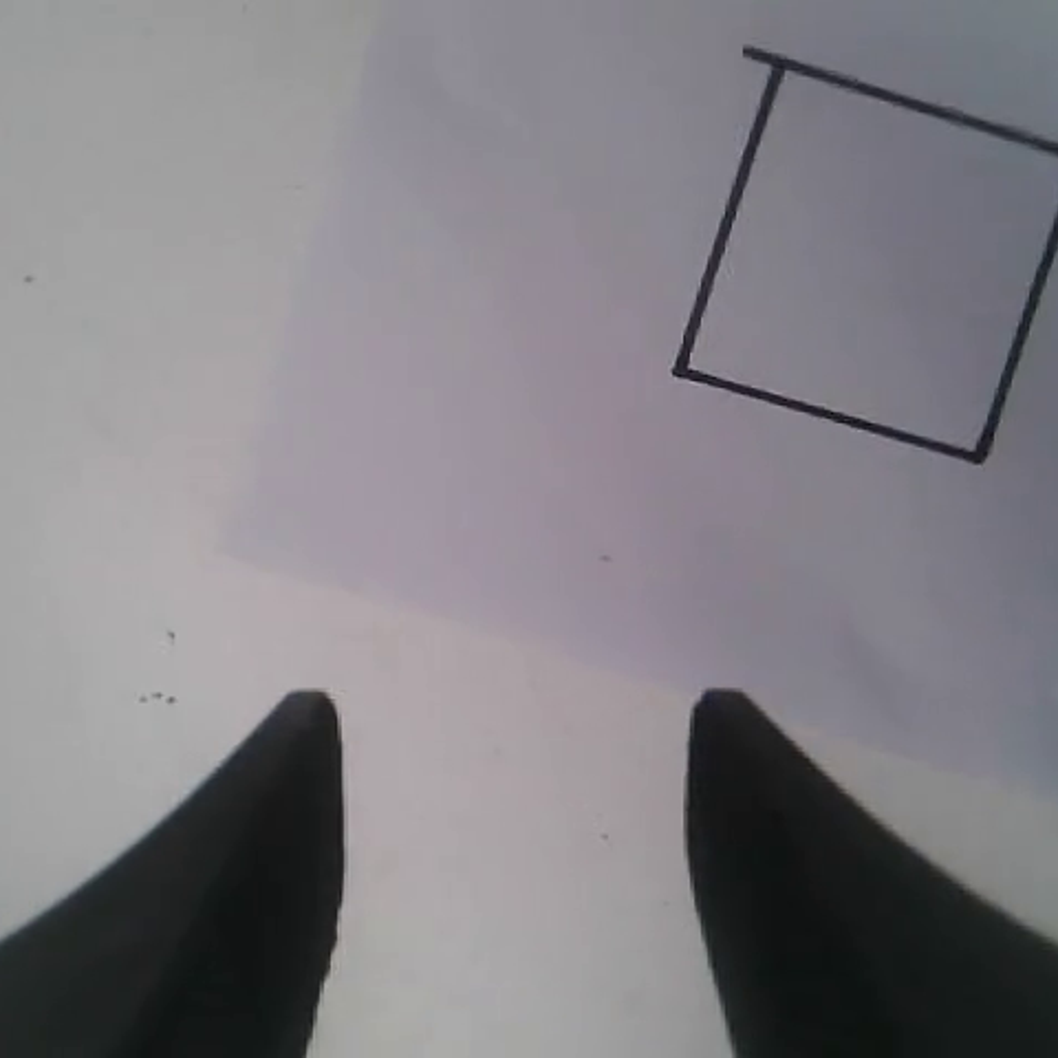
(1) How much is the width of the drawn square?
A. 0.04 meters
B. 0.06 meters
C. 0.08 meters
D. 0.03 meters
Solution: C. 0.08 meters
